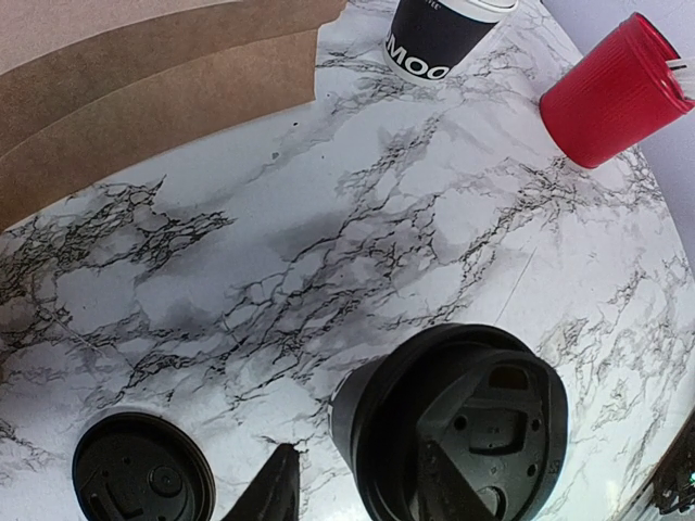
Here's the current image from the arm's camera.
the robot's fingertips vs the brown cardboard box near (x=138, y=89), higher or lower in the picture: lower
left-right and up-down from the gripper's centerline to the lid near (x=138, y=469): left 117 mm; down 76 mm
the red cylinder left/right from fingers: right 243 mm
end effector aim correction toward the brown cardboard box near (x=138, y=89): left 124 mm; up 110 mm
